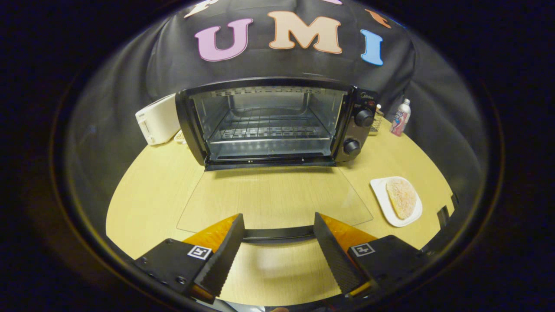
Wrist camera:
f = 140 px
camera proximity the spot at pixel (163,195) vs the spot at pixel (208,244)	The spot at pixel (208,244)
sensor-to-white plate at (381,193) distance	0.235 m
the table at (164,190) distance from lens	0.235 m
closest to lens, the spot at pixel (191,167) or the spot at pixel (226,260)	The spot at pixel (226,260)
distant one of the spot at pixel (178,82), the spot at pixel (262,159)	The spot at pixel (178,82)
